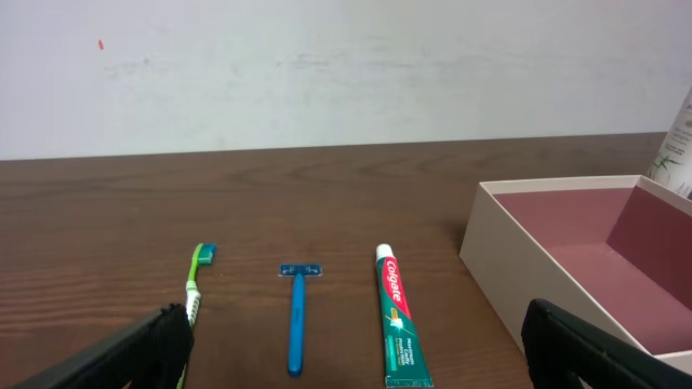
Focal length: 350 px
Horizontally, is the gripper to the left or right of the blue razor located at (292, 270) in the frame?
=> right
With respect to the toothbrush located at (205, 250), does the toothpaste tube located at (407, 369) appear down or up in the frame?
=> down
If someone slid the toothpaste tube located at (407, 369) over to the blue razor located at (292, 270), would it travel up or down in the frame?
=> up
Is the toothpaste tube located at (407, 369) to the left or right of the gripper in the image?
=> right
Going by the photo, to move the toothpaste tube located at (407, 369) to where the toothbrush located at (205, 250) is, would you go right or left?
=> left
